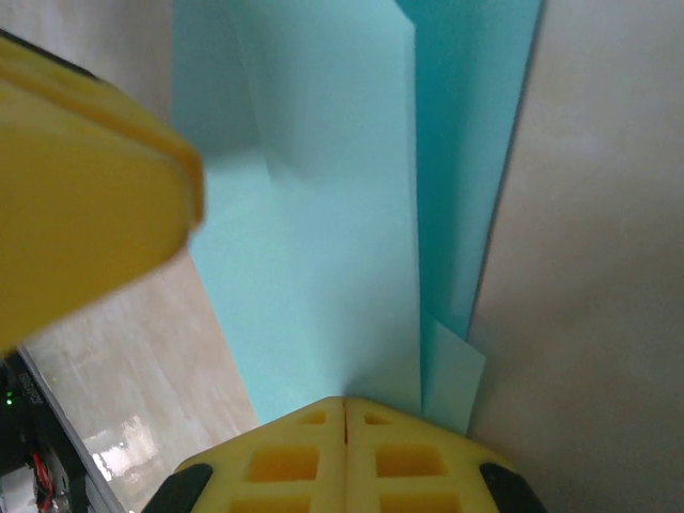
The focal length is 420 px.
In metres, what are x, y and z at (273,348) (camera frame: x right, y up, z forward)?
(-0.018, -0.023, 0.109)

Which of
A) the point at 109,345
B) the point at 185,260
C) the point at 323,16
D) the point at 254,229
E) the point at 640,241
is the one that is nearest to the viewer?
the point at 640,241

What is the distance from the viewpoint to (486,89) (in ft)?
0.20

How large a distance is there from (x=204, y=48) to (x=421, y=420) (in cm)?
10.1

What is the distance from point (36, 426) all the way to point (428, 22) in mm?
393

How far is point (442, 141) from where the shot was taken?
67mm

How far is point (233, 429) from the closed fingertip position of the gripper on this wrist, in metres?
0.06

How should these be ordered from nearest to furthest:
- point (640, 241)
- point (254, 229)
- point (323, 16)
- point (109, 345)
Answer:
point (640, 241) < point (323, 16) < point (254, 229) < point (109, 345)

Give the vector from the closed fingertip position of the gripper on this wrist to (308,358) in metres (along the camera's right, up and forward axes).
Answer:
(-0.009, 0.012, 0.006)

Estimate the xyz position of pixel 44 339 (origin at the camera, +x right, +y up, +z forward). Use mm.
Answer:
(-206, -54, 288)

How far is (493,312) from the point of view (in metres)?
0.07

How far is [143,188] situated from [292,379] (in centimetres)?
6.3

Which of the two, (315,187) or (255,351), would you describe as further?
(255,351)

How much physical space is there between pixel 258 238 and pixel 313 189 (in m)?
0.03

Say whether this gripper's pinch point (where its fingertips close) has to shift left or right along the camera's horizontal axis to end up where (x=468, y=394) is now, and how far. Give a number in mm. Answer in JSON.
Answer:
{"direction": "right", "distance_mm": 22}

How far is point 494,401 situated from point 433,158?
4.2 cm

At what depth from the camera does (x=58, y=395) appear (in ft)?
0.95

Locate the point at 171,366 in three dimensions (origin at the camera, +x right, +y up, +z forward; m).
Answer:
(-0.063, -0.039, 0.155)

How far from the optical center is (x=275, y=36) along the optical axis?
85mm

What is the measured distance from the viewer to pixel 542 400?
0.07 m

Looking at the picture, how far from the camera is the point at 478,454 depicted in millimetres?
66

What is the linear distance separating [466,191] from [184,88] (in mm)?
87

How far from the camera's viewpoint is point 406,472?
0.07 metres

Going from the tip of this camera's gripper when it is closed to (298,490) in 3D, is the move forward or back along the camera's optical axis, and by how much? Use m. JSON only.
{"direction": "back", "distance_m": 0.035}

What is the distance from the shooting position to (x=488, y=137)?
6.3 cm

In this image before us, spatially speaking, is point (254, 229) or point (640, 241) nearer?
point (640, 241)

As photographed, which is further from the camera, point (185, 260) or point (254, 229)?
point (185, 260)
